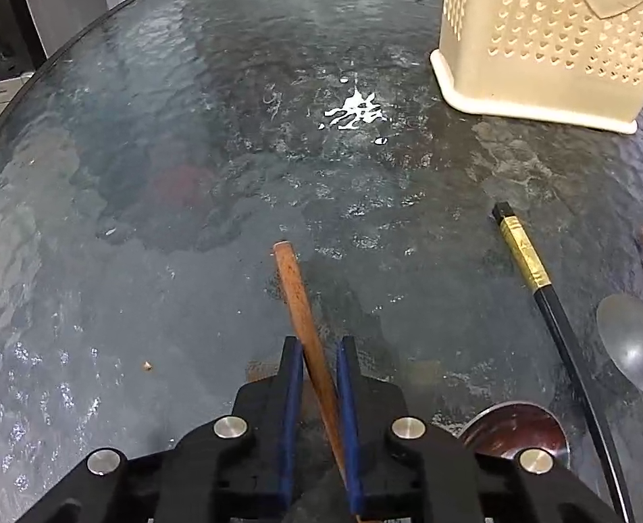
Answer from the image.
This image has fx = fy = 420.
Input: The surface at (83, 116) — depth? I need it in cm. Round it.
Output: Somewhere near 21 cm.
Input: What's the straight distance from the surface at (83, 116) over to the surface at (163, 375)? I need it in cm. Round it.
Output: It's about 17 cm.
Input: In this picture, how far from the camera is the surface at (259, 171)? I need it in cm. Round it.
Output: The depth is 18 cm.
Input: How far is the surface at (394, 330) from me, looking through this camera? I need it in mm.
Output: 139 mm.
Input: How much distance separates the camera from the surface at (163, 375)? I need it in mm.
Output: Close to 131 mm.
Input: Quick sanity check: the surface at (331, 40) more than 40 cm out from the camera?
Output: No.
